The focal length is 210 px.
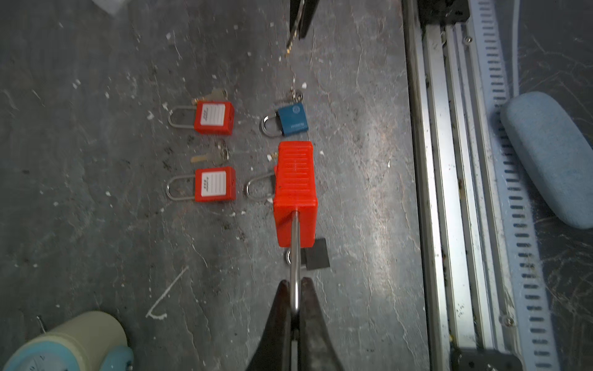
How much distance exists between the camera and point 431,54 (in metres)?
0.309

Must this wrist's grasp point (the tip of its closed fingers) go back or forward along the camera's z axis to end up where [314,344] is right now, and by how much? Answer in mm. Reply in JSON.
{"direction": "back", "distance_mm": 33}

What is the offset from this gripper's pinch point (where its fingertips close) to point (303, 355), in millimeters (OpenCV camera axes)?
(3, -3, -35)

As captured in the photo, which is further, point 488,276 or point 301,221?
point 488,276

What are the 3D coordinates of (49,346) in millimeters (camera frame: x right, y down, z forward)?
(-230, 149, 195)

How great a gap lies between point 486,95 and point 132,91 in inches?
20.11

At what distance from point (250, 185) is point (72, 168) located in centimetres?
24.7

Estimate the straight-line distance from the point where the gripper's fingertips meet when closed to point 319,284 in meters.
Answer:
0.176

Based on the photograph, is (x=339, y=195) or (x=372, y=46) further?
(x=372, y=46)

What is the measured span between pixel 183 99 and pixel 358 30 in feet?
0.924

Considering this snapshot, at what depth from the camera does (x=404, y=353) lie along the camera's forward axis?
0.780ft

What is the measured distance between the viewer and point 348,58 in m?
0.311

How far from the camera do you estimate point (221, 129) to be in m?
0.273

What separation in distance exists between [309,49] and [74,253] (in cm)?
40.6

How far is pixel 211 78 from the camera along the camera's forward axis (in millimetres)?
308

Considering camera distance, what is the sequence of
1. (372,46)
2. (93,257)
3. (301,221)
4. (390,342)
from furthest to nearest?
(372,46), (93,257), (390,342), (301,221)

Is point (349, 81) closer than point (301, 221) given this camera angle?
No

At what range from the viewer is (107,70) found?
313 millimetres

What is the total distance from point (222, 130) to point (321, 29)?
8.32 inches

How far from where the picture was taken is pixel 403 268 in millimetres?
255

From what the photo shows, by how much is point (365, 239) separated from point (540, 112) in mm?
256

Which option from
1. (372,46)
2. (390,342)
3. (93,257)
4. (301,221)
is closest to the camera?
(301,221)

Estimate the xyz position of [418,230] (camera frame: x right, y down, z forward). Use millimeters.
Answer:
(155, 65, 263)

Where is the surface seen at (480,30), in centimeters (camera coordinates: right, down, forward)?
(27.9, -20.5, 31.3)

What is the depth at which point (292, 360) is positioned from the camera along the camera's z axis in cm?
11.4

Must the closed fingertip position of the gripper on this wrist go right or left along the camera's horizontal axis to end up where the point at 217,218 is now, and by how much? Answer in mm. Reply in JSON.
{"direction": "left", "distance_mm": 101}

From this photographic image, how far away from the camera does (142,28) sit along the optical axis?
1.071 feet
